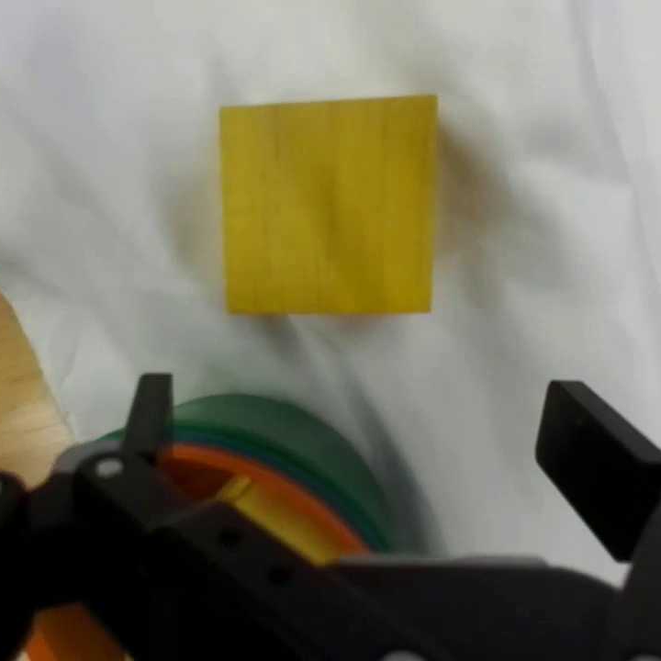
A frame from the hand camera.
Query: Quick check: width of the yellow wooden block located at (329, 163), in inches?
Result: 2.0 in
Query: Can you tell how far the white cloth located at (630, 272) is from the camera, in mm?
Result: 191 mm
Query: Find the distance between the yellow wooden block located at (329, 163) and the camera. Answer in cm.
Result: 16.0 cm
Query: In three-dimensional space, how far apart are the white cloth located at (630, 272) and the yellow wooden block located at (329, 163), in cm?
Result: 9.8 cm
